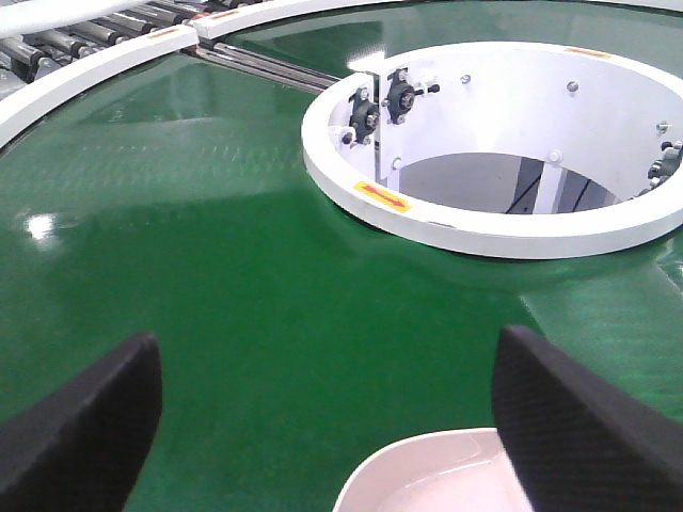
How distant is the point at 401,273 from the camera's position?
0.569 meters

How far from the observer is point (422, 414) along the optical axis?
0.434m

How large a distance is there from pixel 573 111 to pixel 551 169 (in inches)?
5.61

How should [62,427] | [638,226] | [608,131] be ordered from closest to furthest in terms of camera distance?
[62,427]
[638,226]
[608,131]

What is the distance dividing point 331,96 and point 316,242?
0.340m

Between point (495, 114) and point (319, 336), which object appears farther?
point (495, 114)

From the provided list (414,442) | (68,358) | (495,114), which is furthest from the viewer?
(495,114)

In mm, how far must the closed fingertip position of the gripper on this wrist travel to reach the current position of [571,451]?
53

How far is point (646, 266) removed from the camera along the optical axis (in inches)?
21.85

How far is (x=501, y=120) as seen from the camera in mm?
1067

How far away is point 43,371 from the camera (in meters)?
0.491

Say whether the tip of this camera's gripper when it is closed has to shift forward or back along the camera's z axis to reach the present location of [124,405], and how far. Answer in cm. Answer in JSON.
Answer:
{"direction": "back", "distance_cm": 2.6}

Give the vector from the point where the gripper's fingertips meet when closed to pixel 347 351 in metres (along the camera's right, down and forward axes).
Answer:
(0.019, 0.080, 0.369)

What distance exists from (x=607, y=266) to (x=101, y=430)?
1.895ft

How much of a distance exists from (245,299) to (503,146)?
747 mm

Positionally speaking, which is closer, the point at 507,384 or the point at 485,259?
the point at 507,384

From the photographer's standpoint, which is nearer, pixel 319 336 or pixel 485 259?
pixel 319 336

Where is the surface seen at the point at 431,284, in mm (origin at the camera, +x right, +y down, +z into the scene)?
(110, 53, 554)

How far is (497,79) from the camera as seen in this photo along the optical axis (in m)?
1.032

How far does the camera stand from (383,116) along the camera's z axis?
100.0 centimetres

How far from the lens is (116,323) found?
1.755ft

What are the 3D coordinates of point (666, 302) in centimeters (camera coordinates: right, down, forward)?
(33.0, 6.7, 51.3)

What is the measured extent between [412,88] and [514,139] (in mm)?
254

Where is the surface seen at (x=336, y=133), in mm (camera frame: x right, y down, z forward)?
(15, -162, 849)

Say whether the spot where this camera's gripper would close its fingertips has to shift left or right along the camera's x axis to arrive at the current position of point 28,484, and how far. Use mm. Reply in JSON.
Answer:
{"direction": "left", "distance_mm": 37}

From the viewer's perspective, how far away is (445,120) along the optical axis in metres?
1.071

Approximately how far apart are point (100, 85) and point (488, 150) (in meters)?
0.803
